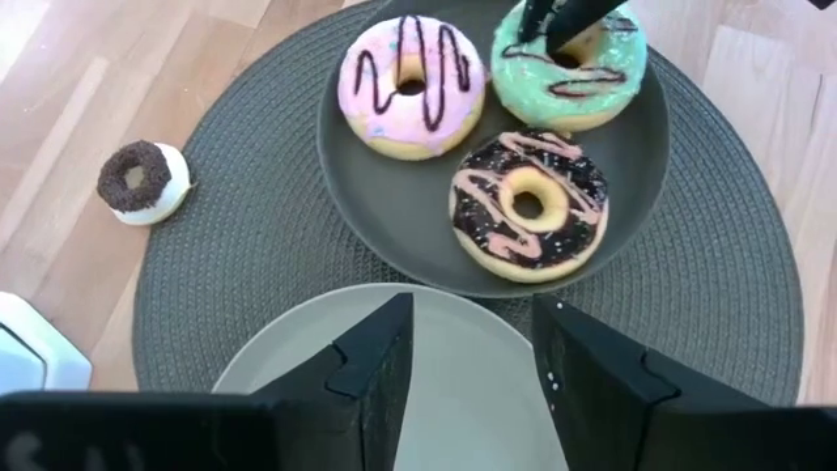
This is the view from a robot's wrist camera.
In the image, the sideways direction toward the dark plate at pixel (391, 224) for the gripper is left.
Toward the light grey plate at pixel (450, 391), the dark plate at pixel (391, 224) must move in the image in this vertical direction: down.
